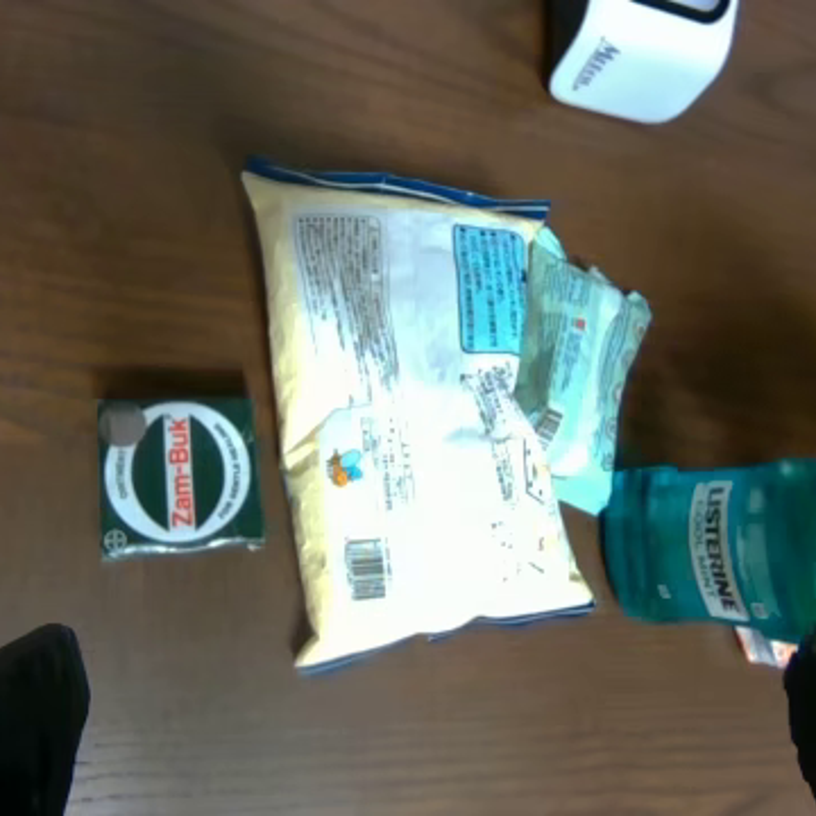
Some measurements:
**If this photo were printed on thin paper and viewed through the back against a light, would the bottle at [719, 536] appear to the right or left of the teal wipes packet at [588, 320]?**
left

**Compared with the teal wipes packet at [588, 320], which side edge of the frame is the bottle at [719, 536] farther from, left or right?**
left

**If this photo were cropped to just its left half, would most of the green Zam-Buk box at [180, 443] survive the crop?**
yes

